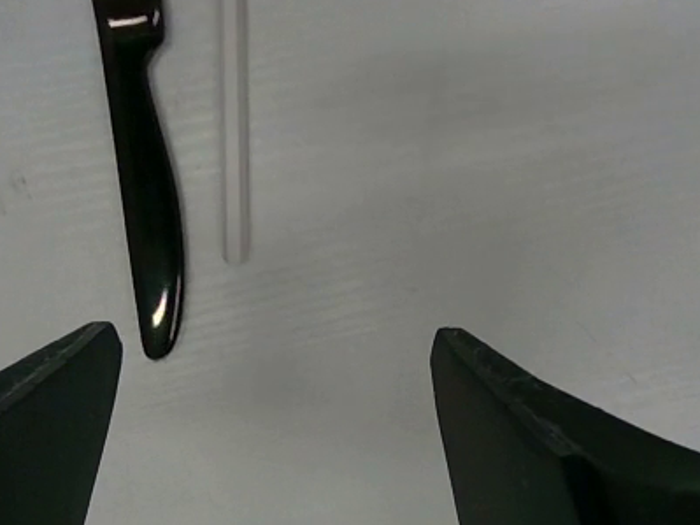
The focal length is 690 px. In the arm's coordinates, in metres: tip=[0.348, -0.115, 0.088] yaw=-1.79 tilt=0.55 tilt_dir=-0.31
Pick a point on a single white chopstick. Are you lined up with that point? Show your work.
Single white chopstick: pixel (235, 58)
Where the gripper would land: (271, 240)
Gap right in the image: about -0.009 m
Gap up in the image: about 0.055 m
Image right, in the arm's axes = (cos(yaw), sin(yaw)) = (cos(-1.79), sin(-1.79)) = (-0.217, -0.976)
Image up, in the arm's axes = (-sin(yaw), cos(yaw)) = (0.976, -0.217)
Move = gap right * image right + gap up * image up = -0.009 * (-0.217, -0.976) + 0.055 * (0.976, -0.217) = (0.056, -0.003) m
Target = tip + move = (0.348, -0.115) + (0.056, -0.003) = (0.404, -0.118) m
Distance to move = sqrt(0.056^2 + (-0.003)^2) = 0.056 m
Lined up (within 0.02 m)? 0.056 >= 0.02, so no
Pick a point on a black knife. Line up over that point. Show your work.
Black knife: pixel (139, 146)
Where the gripper would land: (271, 240)
Gap right in the image: about -0.039 m
Gap up in the image: about 0.030 m
Image right, in the arm's axes = (cos(yaw), sin(yaw)) = (cos(-1.79), sin(-1.79)) = (-0.217, -0.976)
Image up, in the arm's axes = (-sin(yaw), cos(yaw)) = (0.976, -0.217)
Move = gap right * image right + gap up * image up = -0.039 * (-0.217, -0.976) + 0.030 * (0.976, -0.217) = (0.038, 0.032) m
Target = tip + move = (0.348, -0.115) + (0.038, 0.032) = (0.386, -0.083) m
Distance to move = sqrt(0.038^2 + 0.032^2) = 0.050 m
Lined up before moving (within 0.02 m)? 0.050 >= 0.02, so no
